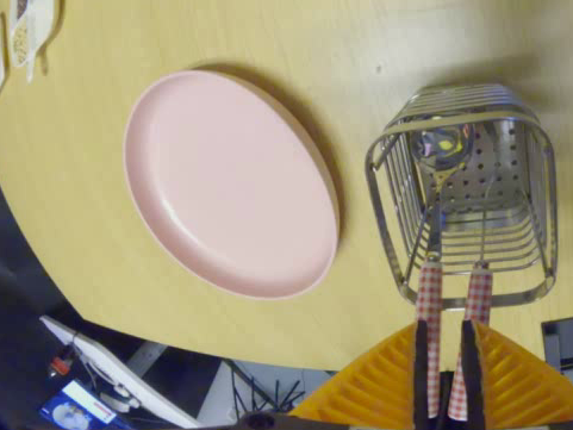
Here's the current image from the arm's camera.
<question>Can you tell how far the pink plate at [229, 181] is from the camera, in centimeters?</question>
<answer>I'd say 30.2 centimeters.</answer>
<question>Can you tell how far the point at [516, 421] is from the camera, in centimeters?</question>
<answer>I'd say 7.1 centimeters.</answer>
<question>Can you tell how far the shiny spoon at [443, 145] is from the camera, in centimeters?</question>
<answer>I'd say 21.1 centimeters.</answer>
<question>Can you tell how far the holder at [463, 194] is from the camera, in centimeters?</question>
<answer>I'd say 22.4 centimeters.</answer>
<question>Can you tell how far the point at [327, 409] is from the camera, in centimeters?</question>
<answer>I'd say 9.5 centimeters.</answer>
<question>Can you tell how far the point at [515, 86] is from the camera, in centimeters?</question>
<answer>I'd say 17.7 centimeters.</answer>
